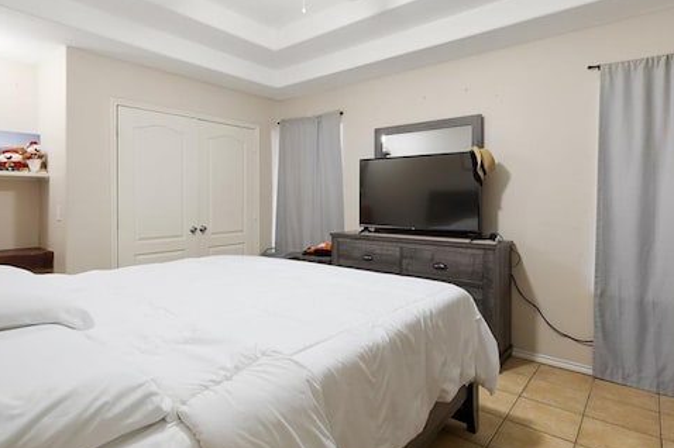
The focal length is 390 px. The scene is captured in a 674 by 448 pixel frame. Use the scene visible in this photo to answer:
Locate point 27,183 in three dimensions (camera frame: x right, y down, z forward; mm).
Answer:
(-2675, -353, 3277)

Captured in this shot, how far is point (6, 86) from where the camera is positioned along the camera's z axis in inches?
124

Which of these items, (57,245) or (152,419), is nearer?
(152,419)

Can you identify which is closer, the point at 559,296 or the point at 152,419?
the point at 152,419

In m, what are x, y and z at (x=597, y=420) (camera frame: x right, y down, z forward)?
(1.47, 1.11, 2.35)

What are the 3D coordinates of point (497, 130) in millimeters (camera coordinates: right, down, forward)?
(1313, -782, 3238)

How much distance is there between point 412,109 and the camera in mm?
3670

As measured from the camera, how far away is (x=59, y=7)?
8.33ft

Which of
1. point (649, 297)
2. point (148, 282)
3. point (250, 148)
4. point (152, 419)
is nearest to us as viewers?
point (152, 419)

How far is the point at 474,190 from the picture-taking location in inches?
123

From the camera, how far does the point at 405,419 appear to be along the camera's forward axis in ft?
4.74

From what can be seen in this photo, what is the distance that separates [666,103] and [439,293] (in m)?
2.05

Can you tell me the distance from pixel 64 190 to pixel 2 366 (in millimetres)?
2657

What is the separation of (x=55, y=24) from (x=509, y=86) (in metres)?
3.39

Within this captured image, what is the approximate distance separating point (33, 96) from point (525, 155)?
421 centimetres

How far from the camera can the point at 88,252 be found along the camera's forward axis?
3.13 meters

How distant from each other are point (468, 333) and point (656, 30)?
2409mm

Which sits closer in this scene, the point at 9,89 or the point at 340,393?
the point at 340,393

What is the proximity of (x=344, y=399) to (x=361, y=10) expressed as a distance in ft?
9.48

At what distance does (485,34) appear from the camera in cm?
290

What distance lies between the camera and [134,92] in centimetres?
333

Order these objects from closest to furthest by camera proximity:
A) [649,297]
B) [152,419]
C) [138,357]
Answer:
[152,419]
[138,357]
[649,297]

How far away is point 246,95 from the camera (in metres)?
4.33
